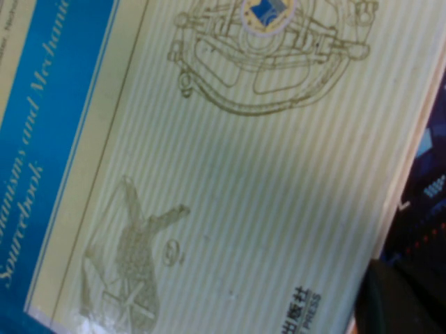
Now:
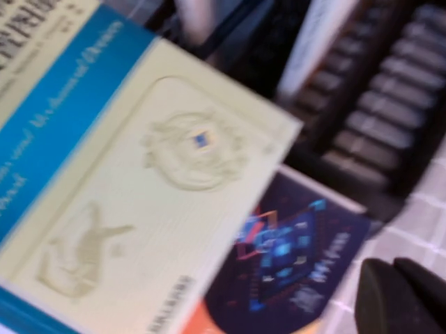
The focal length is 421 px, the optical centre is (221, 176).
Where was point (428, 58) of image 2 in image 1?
out of view
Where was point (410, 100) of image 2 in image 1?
out of view
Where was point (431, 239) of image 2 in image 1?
out of view
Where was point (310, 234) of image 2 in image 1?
out of view
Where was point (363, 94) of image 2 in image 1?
out of view
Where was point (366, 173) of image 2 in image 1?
out of view
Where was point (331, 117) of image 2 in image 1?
out of view
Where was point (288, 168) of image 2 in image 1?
out of view
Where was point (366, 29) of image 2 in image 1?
out of view
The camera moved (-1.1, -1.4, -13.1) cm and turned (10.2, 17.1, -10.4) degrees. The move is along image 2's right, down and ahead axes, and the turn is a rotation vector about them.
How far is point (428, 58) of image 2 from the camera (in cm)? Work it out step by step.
Match in image 1: out of view, so can't triangulate
Estimated depth ≈ 43.4 cm
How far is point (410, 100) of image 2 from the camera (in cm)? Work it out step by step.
Match in image 1: out of view, so can't triangulate
Estimated depth ≈ 41.8 cm
